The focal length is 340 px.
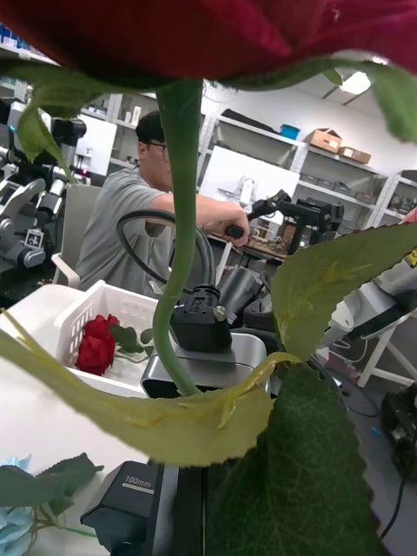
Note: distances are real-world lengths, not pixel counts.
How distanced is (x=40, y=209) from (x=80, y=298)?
1441mm

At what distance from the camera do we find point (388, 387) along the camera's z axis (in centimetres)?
279.4

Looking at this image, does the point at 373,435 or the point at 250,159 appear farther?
the point at 250,159

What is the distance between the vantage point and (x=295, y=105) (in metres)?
5.530

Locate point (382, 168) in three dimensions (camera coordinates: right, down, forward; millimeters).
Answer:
(2814, -1750, 5404)

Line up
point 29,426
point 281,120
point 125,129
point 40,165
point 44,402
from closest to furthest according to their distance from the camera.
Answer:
point 29,426 < point 44,402 < point 40,165 < point 125,129 < point 281,120

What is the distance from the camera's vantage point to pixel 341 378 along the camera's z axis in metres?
2.713

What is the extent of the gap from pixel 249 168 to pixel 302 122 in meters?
3.537

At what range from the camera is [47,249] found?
237.8cm

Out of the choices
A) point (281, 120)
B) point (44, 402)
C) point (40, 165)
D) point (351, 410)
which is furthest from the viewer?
point (281, 120)

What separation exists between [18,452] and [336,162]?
588.3cm

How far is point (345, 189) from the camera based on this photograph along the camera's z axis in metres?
5.391

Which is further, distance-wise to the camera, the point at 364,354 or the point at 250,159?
the point at 364,354

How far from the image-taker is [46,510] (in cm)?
40.0

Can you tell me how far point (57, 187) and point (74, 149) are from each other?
255mm

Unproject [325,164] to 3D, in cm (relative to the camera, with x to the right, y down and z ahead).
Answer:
(191.9, -184.0, 548.6)

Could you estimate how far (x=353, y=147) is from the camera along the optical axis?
5.456m

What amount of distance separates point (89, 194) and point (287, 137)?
484.9cm

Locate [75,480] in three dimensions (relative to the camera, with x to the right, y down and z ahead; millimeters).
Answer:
(-185, 286, 475)

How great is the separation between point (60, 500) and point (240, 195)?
2436 mm

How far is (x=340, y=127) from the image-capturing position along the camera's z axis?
5454mm

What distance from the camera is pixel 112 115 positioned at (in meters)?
5.081

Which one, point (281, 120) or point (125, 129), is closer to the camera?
point (125, 129)
